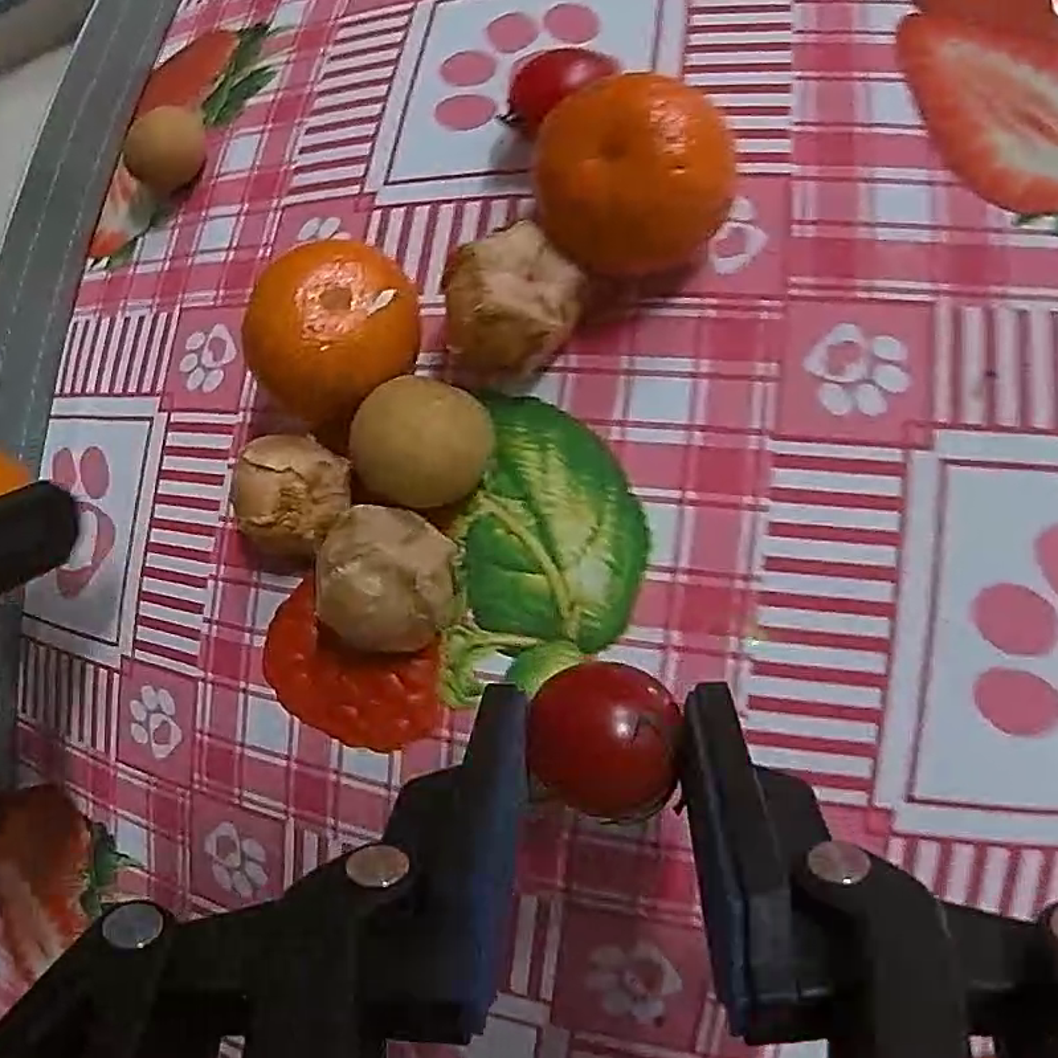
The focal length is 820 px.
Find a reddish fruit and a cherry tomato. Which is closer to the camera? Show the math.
Reddish fruit: at (1029, 125), depth ≈ 14.4 cm
Cherry tomato: at (603, 728), depth ≈ 11.3 cm
Depths: 11.3 < 14.4
Answer: cherry tomato
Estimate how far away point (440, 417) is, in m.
0.15
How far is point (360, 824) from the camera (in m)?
0.16
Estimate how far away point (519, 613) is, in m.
0.16
